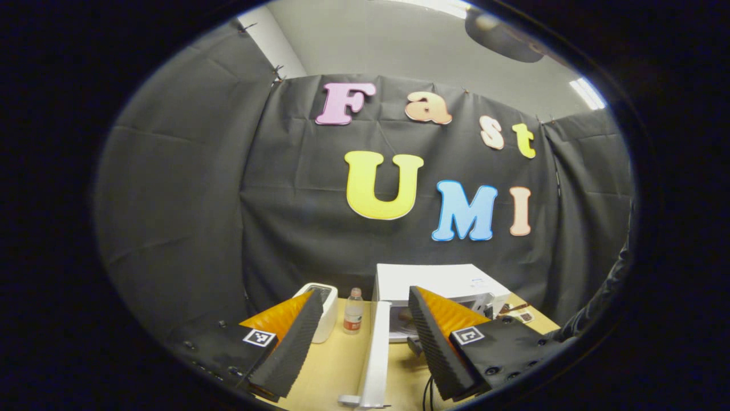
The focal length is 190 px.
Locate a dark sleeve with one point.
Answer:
(599, 302)

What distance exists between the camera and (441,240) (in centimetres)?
79.7

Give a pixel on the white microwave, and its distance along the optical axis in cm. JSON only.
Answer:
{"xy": [439, 281], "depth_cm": 52.6}

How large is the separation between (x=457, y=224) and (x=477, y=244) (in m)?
0.18

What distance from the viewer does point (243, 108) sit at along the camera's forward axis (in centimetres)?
59.6

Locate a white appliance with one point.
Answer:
[326,308]

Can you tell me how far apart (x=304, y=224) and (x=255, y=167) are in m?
0.39

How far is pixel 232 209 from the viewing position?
2.125 feet

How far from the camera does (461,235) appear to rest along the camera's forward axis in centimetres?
79.7

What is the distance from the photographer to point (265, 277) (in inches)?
29.79

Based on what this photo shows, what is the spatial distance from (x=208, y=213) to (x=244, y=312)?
2.028 feet

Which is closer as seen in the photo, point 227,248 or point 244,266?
point 227,248

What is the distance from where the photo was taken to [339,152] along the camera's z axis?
0.78 metres

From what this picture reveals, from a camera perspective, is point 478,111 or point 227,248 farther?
point 478,111

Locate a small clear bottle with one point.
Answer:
(353,313)

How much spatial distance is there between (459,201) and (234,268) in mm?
1124

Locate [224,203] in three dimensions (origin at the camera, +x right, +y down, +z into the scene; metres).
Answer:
(-0.582, -0.030, 0.596)

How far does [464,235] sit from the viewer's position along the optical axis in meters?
0.80

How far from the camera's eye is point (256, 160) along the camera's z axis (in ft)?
2.41

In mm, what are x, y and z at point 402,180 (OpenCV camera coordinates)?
(168, -149, 782)
